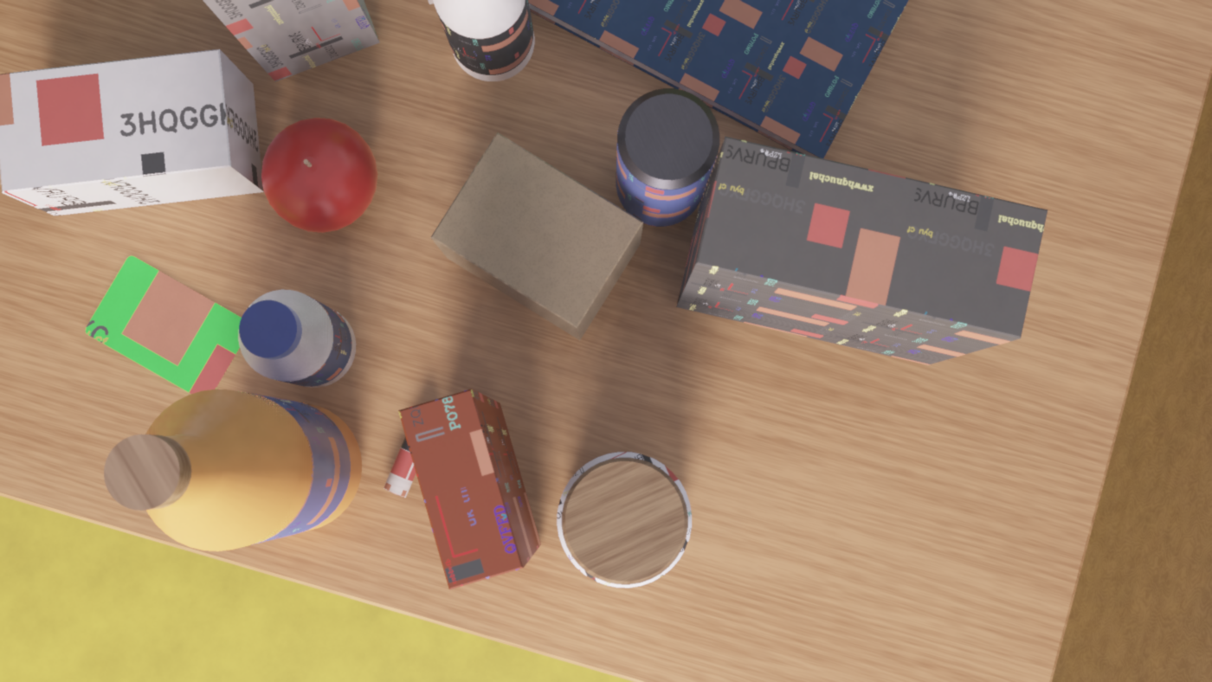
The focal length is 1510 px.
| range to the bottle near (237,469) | 66.8 cm. |
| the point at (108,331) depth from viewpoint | 90.1 cm. |
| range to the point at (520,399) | 89.8 cm. |
